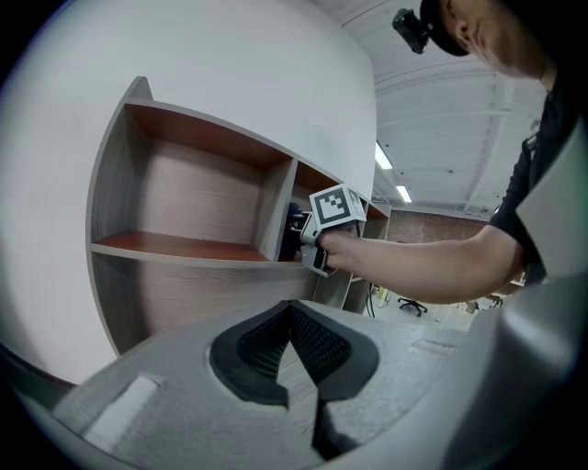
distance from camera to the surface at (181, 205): 257 mm
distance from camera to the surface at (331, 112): 463 mm
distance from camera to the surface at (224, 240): 327 mm
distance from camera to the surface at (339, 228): 243 mm
